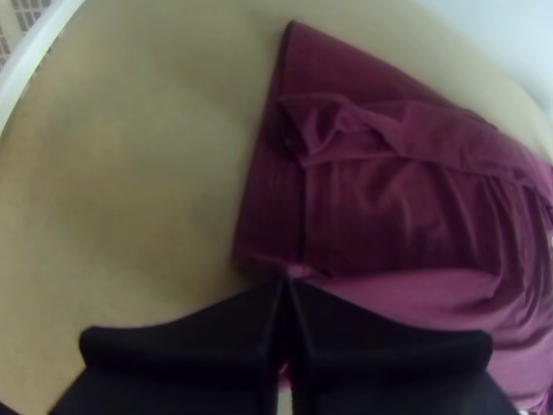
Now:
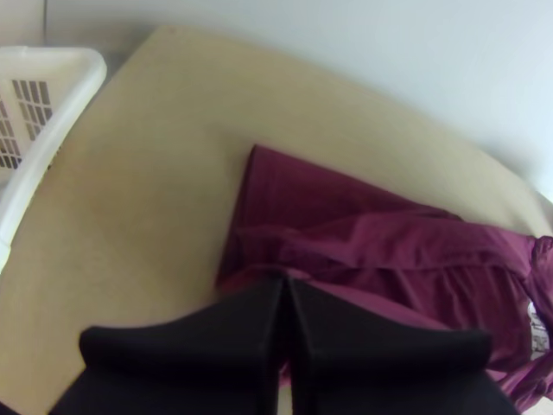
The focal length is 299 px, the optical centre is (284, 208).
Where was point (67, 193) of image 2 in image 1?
[71, 72]
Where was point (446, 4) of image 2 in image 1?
out of view
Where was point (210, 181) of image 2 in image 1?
[241, 52]
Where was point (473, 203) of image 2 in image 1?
[504, 121]
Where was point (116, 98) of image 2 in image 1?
out of view
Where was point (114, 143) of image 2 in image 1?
[128, 19]
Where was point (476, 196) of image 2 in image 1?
[507, 115]
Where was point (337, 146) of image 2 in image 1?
[374, 37]
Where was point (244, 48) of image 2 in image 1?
out of view
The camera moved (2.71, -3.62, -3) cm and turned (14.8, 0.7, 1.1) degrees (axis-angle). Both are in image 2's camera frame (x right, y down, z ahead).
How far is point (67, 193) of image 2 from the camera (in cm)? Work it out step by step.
Match in image 1: (71, 72)
Lens distortion: too large to triangulate
Depth by eye ≈ 19.4 cm
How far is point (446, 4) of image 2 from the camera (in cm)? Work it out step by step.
Match in image 1: out of view, so can't triangulate
Depth by eye ≈ 37.9 cm
